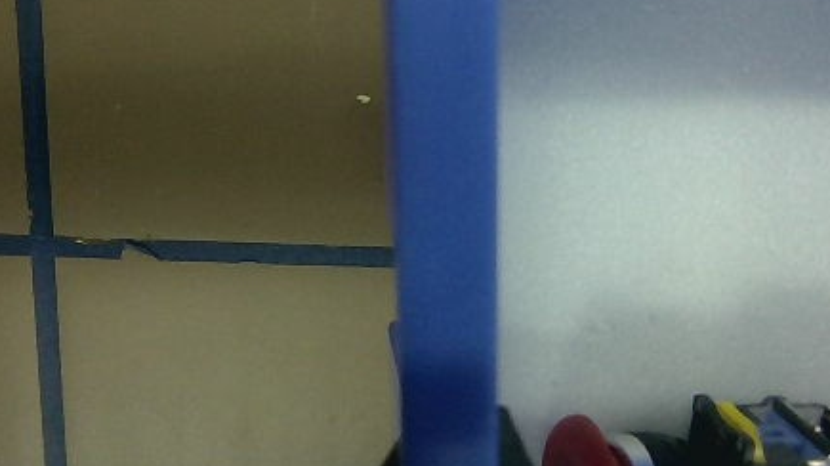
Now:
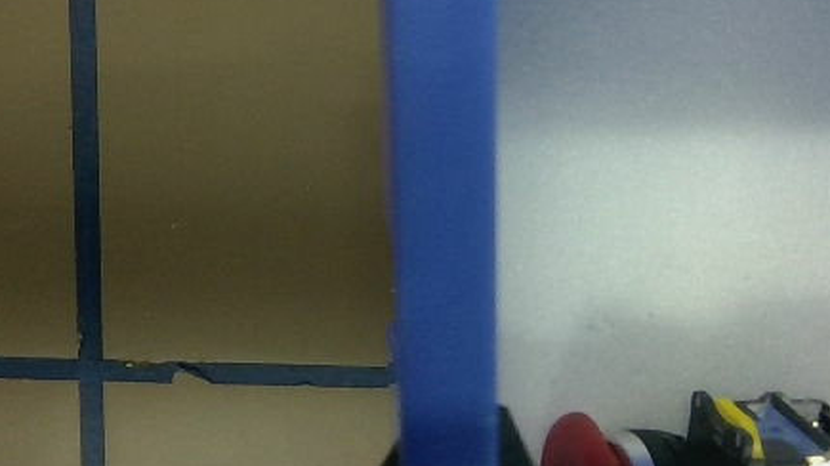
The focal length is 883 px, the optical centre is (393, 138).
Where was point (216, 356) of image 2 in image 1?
[163, 233]
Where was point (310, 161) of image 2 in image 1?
[249, 44]
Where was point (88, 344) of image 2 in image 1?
[39, 221]
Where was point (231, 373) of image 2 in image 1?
[178, 250]
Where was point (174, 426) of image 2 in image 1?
[124, 301]
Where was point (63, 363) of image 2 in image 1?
[15, 239]
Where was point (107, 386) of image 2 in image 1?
[59, 262]
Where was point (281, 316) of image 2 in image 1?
[224, 195]
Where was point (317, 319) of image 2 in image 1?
[259, 199]
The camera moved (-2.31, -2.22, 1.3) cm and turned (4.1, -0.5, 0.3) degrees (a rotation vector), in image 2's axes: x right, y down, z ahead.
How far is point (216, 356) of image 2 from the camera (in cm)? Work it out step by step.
Match in image 1: (163, 233)
Lens distortion: small
With the camera's turn undone = (163, 233) rotated by (-4.1, 0.5, -0.3) degrees = (170, 298)
Shift in y = 298 − 356 = -58 px
Pixels from centre = 298 − 138 = 160 px
Depth = (focal length × move down − pixels from centre × move ahead) ÷ shift = (883 × (-2.22) − 160 × 1.3) ÷ (-58) = (-1960.26 − 208) ÷ (-58) = -2168.26 ÷ (-58) = 37.4 cm
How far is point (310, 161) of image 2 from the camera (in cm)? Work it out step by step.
Match in image 1: (249, 44)
Lens distortion: small
With the camera's turn undone = (249, 44) rotated by (-4.1, 0.5, -0.3) degrees = (257, 108)
Shift in x = 257 − 310 = -53 px
Pixels from centre = 257 − 393 = -136 px
Depth = (focal length × move right − pixels from centre × move ahead) ÷ shift = (883 × (-2.31) − (-136) × 1.3) ÷ (-53) = (-2039.73 − (-176.8)) ÷ (-53) = -1862.93 ÷ (-53) = 35.1 cm
